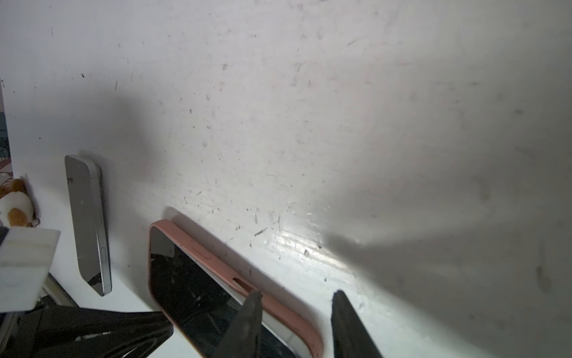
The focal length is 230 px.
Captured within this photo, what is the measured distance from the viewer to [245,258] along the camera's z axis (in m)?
0.15

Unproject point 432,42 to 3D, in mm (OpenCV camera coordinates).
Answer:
(54, -47, 79)

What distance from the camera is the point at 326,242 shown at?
0.381ft

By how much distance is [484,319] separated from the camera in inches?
3.32

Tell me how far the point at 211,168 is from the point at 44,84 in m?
0.32

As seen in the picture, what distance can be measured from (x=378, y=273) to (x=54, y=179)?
423 mm

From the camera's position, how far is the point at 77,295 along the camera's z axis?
34.3 cm

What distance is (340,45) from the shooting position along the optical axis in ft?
0.32

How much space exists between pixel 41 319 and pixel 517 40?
0.940ft

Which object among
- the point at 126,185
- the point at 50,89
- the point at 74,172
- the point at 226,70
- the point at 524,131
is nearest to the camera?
the point at 524,131

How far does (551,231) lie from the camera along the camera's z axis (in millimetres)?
70

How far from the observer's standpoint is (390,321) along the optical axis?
105 mm

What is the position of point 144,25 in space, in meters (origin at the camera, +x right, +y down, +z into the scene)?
(-0.104, -0.106, 0.171)

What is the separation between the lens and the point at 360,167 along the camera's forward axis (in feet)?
0.33

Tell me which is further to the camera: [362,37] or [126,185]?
[126,185]

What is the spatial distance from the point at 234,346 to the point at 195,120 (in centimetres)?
12.6

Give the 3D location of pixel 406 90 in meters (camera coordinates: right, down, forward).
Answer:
(0.047, -0.032, 0.086)

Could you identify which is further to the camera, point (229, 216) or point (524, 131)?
point (229, 216)

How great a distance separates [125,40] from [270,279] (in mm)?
206

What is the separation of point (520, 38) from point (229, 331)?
12.6 cm

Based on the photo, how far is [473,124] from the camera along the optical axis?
77 mm

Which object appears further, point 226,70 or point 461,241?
point 226,70

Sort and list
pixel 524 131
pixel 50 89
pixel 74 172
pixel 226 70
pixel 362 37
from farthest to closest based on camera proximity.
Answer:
1. pixel 50 89
2. pixel 74 172
3. pixel 226 70
4. pixel 362 37
5. pixel 524 131
